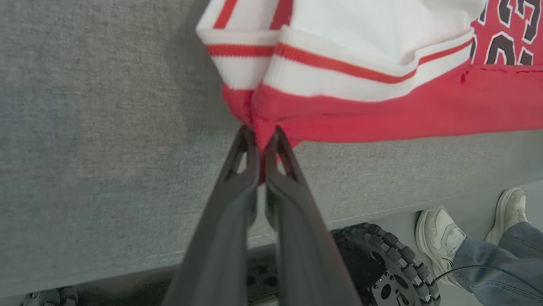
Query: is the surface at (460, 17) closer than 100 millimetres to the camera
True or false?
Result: False
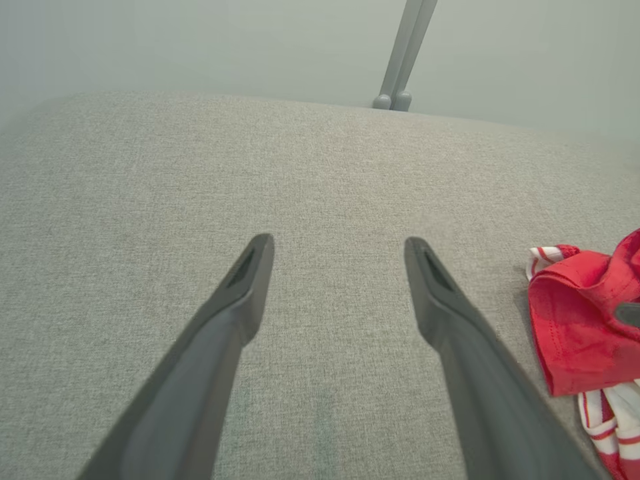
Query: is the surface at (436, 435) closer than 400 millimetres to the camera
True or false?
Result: True
